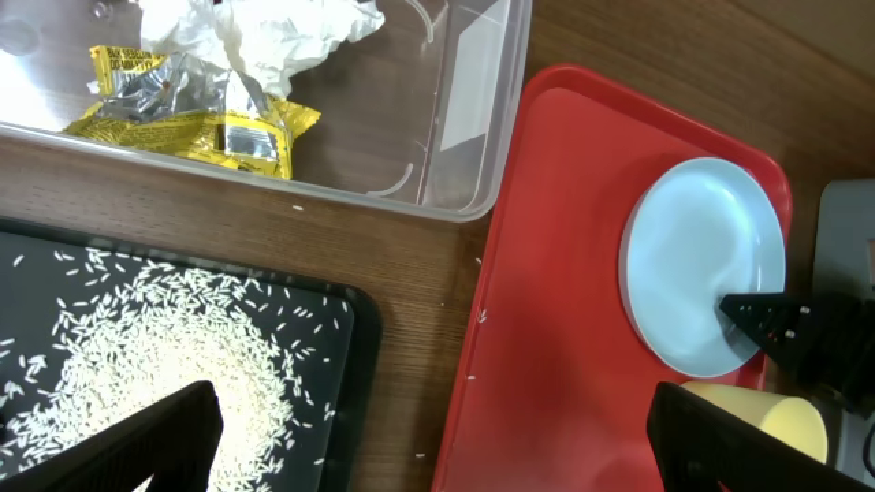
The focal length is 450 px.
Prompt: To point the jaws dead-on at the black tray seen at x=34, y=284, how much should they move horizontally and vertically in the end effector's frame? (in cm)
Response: left 21.6 cm; down 4.9 cm

